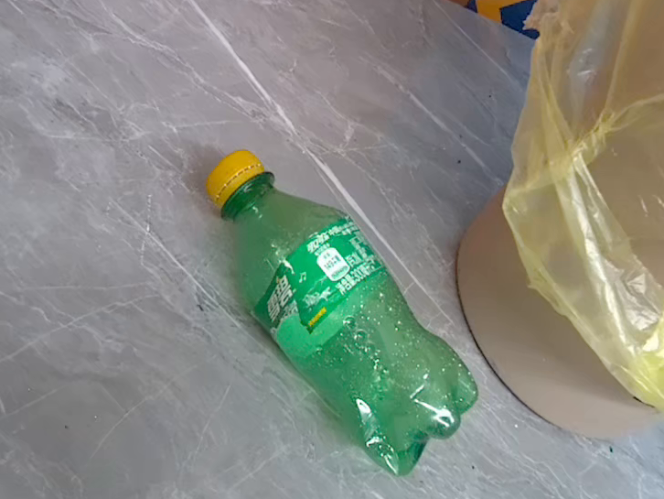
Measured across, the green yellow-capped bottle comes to 0.059m.
